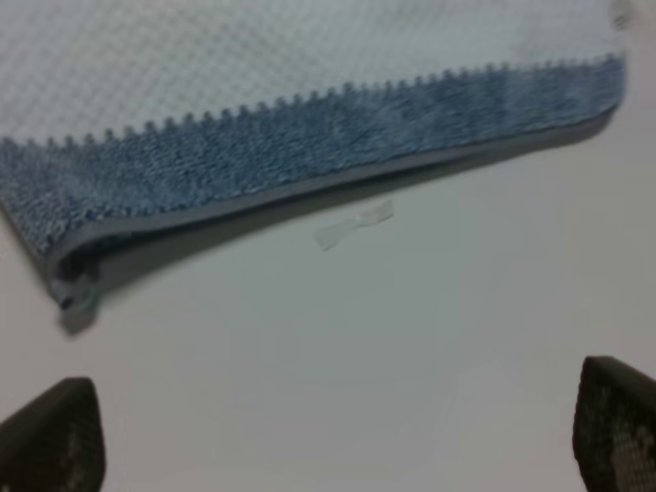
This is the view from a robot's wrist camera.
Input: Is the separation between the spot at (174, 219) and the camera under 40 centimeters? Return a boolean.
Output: true
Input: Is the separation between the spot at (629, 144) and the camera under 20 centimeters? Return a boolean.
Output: false
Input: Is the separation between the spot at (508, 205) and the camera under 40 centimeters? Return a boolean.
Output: true
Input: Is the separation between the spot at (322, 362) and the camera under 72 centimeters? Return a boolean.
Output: true
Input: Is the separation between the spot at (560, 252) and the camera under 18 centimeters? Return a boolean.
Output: false
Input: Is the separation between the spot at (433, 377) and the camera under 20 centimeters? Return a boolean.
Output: false
